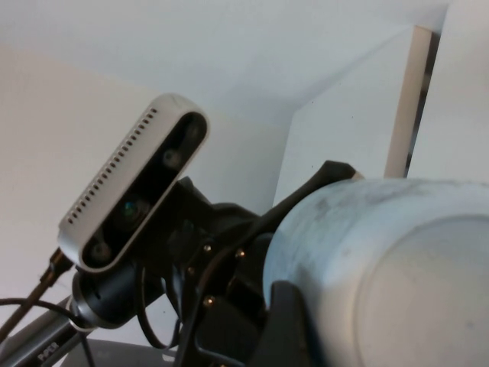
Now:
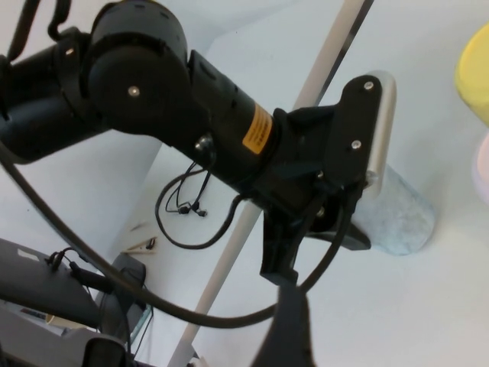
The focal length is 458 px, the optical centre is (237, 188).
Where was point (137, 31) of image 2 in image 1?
moved
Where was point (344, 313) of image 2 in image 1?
out of view
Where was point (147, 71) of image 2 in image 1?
moved
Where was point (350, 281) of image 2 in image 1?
out of view
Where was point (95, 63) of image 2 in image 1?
moved
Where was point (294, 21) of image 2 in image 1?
[365, 75]
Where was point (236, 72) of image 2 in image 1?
[320, 137]
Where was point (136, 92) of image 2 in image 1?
moved
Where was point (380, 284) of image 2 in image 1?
out of view
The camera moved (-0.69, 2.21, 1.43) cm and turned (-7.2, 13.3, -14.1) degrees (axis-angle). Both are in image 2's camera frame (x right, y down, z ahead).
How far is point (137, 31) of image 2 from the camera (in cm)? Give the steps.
Same point in image 1: it moved, so can't triangulate
Depth ≈ 23.8 cm
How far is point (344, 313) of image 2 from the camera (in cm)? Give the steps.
Same point in image 1: out of view, so can't triangulate
Depth ≈ 37.7 cm
